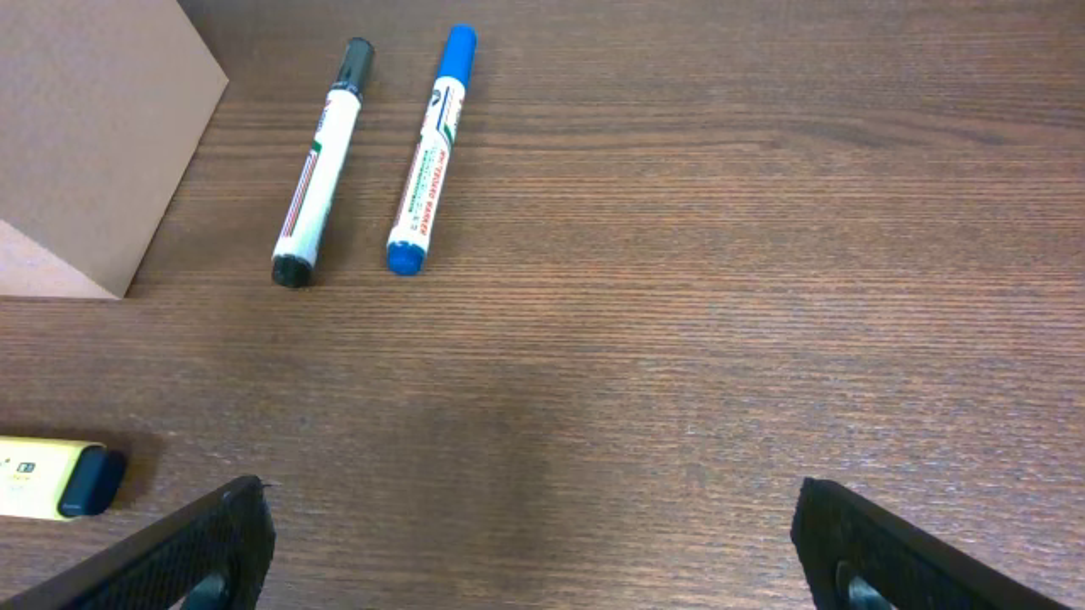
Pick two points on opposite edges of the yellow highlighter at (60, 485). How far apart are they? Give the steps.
Physical size ≈ 2.6 cm
Edge pixels: (59, 518), (63, 439)
Apparent size = √((63 - 59)² + (518 - 439)²) = 79 px
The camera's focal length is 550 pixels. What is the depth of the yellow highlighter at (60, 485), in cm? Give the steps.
Depth = focal length × physical size / apparent size = 550 × 2.6 / 79 = 18.1 cm
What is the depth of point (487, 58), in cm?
28.5
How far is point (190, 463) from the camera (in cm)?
19.5
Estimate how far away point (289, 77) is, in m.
0.289
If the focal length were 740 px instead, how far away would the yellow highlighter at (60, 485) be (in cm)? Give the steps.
Depth = focal length × physical size / apparent size = 740 × 2.6 / 79 = 24.4 cm
